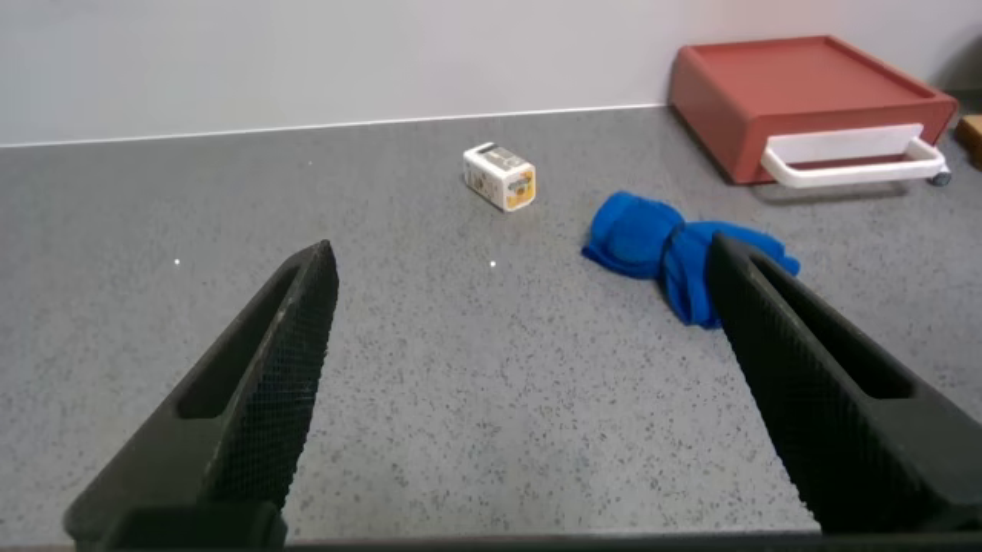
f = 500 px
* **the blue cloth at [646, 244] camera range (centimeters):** 41
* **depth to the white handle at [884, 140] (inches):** 19
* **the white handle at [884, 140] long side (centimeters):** 16
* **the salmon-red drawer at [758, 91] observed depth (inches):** 21
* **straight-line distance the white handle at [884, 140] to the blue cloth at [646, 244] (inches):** 12
